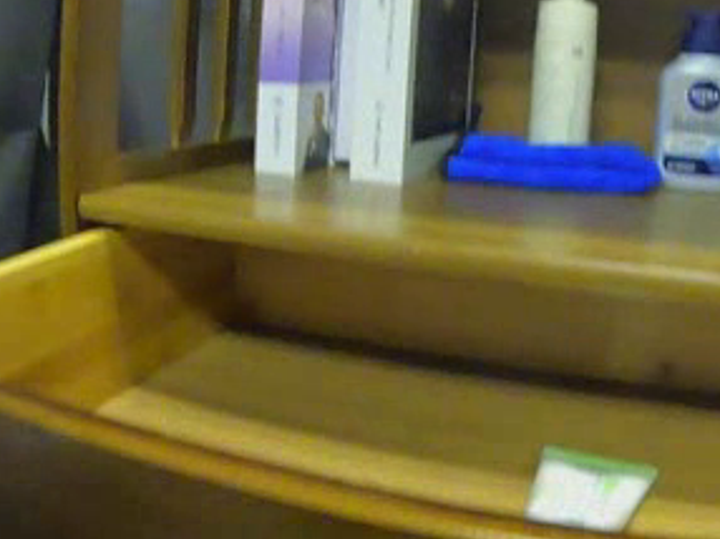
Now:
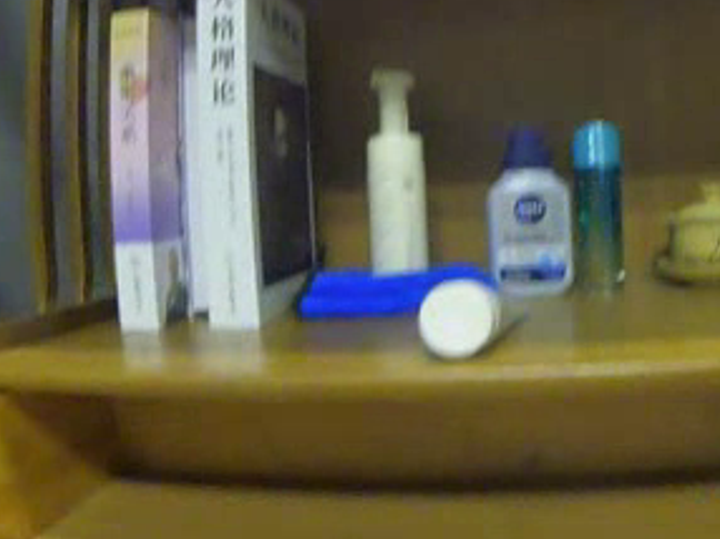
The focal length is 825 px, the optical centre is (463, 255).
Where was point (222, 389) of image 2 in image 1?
[351, 248]
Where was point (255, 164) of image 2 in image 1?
[417, 14]
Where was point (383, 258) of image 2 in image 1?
[542, 126]
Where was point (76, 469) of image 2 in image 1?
[186, 317]
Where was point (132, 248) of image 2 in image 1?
[276, 88]
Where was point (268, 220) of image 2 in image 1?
[424, 73]
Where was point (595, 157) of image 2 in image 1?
out of view
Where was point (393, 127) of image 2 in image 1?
out of view
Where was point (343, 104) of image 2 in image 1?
out of view
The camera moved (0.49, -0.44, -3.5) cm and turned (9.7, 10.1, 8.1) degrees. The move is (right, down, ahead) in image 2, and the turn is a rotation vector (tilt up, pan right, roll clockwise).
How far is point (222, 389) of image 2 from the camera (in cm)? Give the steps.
Match in image 1: (351, 248)
Lens distortion: too large to triangulate
Estimated depth ≈ 39.0 cm
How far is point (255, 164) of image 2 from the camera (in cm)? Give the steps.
Match in image 1: (417, 14)
Lens distortion: too large to triangulate
Estimated depth ≈ 54.8 cm
